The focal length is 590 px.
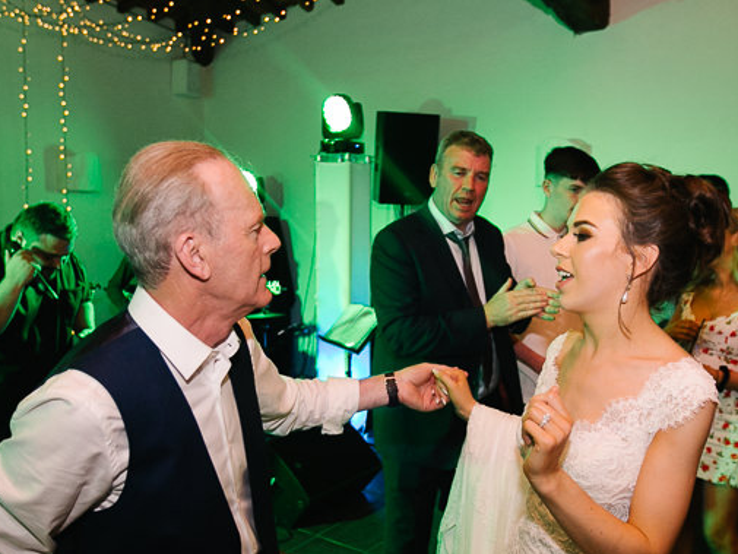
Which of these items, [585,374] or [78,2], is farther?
[78,2]

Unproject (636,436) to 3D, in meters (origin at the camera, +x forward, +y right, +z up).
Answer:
(1.32, 0.64, -0.38)

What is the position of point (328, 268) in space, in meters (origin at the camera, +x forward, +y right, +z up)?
(6.04, -0.39, 0.06)

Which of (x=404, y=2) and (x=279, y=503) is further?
(x=404, y=2)

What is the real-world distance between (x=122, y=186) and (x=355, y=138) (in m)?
4.49

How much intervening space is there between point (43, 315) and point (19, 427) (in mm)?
2514

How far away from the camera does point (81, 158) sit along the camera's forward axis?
719 centimetres

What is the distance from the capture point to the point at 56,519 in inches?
44.4

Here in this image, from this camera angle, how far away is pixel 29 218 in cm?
324

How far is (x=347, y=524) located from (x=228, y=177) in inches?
122

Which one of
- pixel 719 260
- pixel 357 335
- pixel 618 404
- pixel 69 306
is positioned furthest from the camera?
pixel 357 335

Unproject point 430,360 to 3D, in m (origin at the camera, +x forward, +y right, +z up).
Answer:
(2.21, 0.24, -0.32)

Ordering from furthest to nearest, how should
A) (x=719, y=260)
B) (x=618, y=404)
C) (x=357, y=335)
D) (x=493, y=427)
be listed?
(x=357, y=335), (x=719, y=260), (x=493, y=427), (x=618, y=404)

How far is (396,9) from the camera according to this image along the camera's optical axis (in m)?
6.50

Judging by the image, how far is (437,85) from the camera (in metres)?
6.24

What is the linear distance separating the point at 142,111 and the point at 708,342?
7246 mm

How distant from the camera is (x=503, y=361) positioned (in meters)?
2.36

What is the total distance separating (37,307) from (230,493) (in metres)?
2.42

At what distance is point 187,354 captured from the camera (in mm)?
1281

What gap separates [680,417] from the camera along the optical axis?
1.23 metres

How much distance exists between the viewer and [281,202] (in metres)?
7.61

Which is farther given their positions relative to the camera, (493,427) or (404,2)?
(404,2)

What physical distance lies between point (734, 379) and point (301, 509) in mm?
2635
